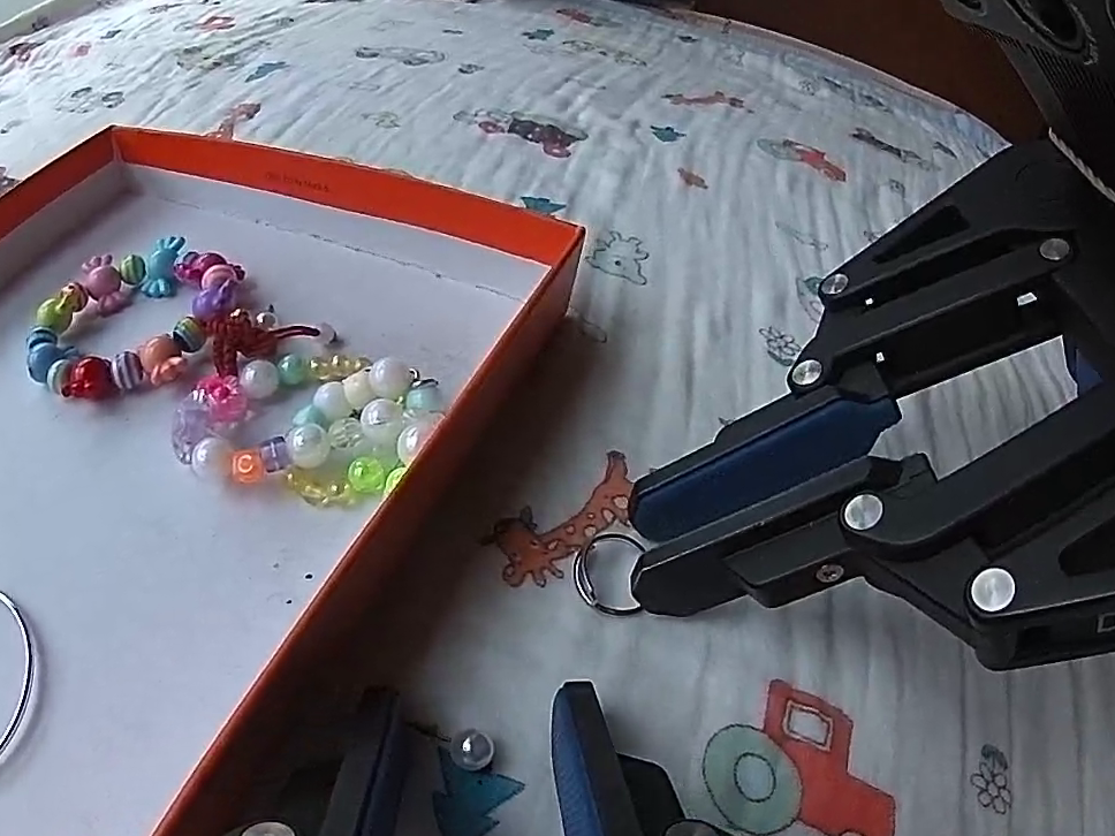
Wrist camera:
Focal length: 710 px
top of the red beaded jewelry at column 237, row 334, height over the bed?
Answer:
Its top is 1.6 centimeters up.
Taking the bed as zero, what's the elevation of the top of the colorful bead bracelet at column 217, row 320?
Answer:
It reaches 1.8 centimeters.
